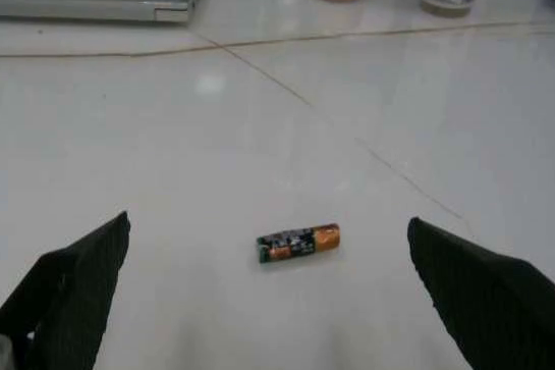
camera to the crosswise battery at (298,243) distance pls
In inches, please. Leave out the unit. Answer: 7
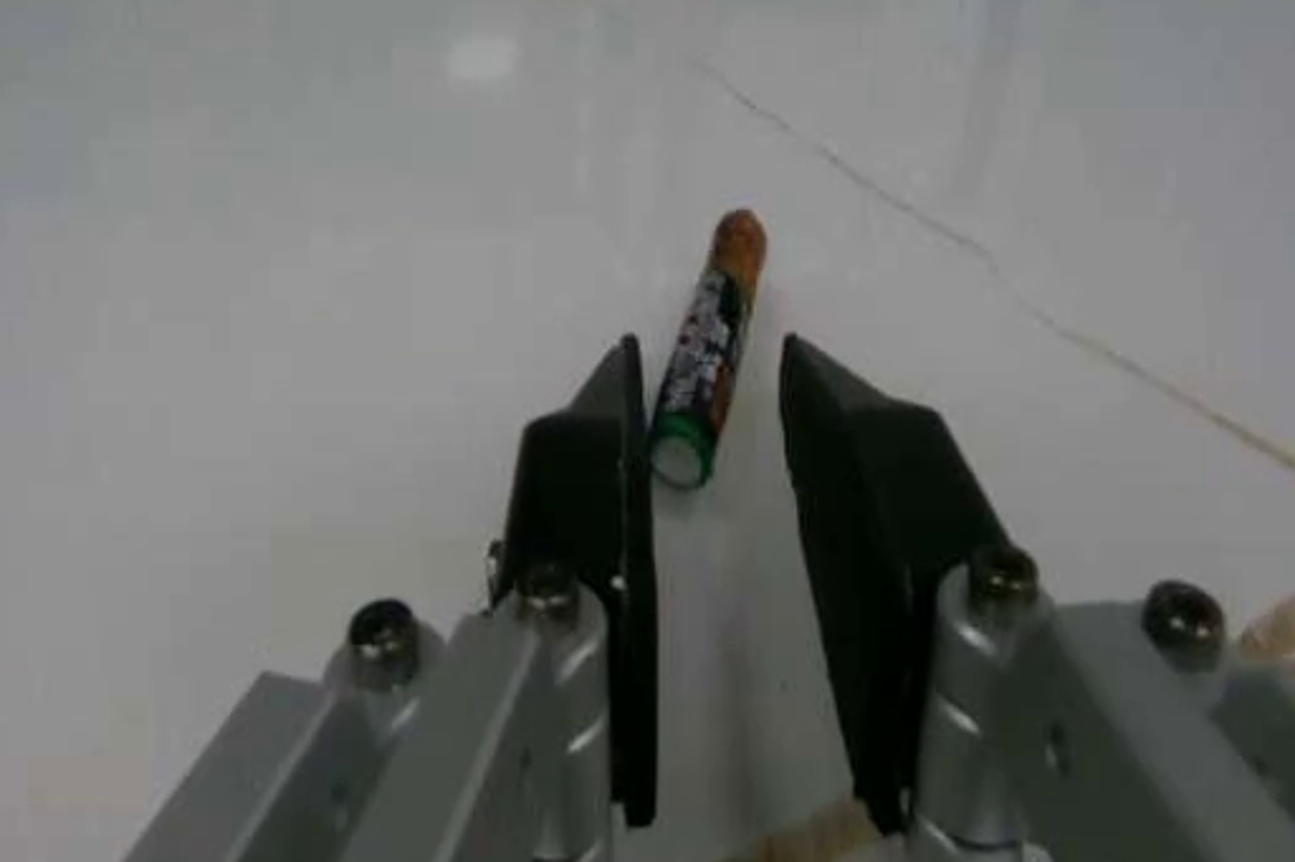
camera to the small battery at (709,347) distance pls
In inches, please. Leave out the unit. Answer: 5
